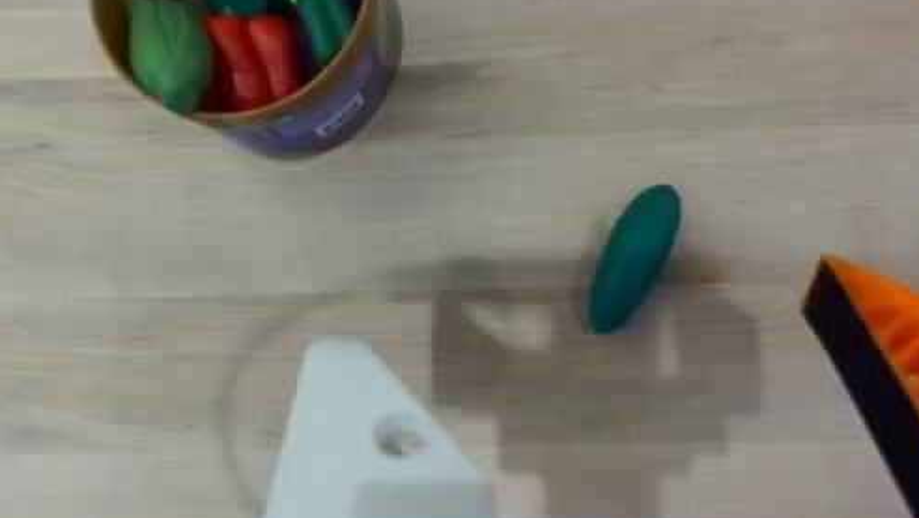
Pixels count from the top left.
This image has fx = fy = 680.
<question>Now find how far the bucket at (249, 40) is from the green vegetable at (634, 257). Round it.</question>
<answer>23 cm</answer>
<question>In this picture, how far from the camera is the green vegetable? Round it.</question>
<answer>38 cm</answer>
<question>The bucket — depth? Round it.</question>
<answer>35 cm</answer>
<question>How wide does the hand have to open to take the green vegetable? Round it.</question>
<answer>4 cm</answer>
